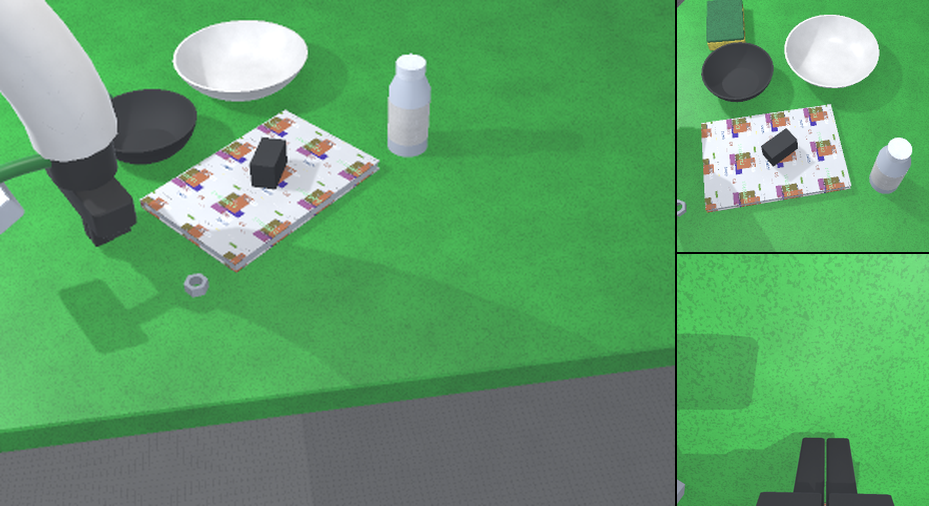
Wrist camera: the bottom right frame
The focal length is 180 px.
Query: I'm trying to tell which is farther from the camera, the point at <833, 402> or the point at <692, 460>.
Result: The point at <692, 460>
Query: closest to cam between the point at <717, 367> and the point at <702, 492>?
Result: The point at <717, 367>
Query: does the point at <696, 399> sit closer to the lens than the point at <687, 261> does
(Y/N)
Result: N
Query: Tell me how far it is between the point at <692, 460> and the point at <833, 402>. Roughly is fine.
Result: 102 millimeters
